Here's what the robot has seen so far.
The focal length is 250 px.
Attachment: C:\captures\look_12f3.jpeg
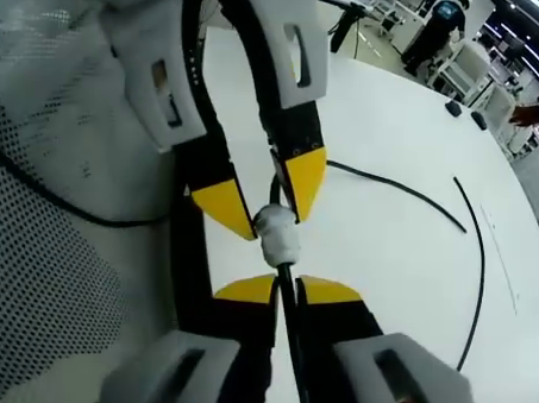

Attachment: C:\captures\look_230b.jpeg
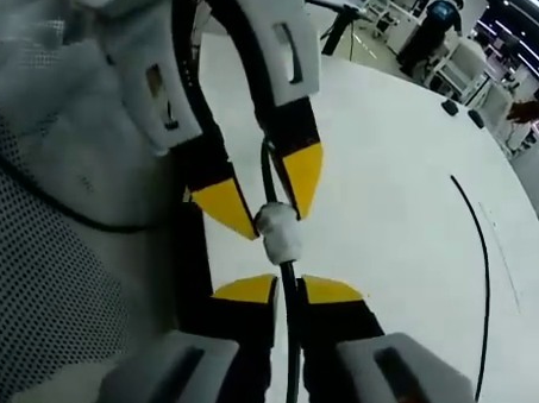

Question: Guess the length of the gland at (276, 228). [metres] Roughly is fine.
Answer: approx. 0.03 metres

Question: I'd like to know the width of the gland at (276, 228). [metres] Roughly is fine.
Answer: approx. 0.02 metres

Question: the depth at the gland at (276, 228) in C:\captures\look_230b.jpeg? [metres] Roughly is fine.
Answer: approx. 0.12 metres

